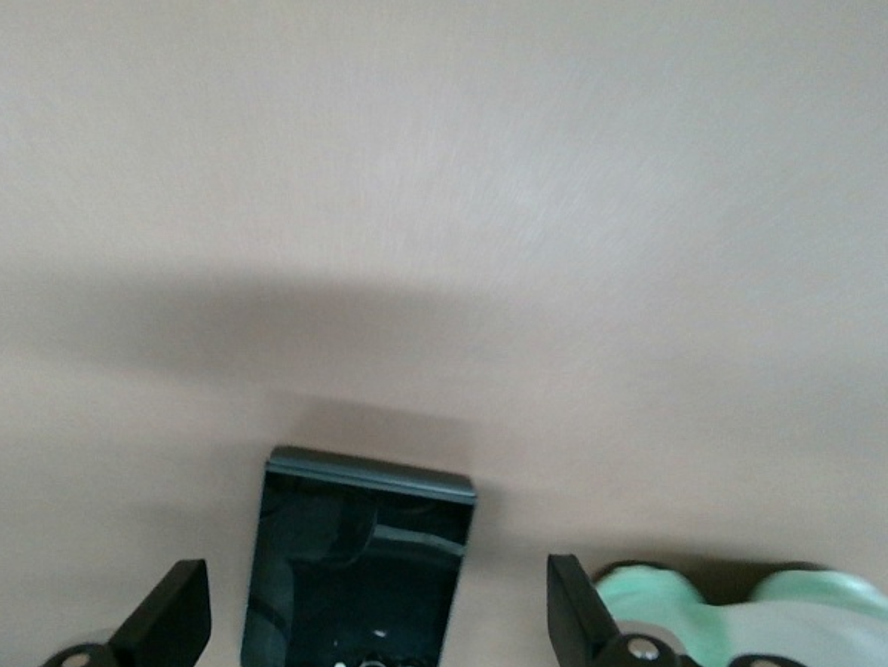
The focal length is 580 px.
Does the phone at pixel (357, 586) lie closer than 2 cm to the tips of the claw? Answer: nope
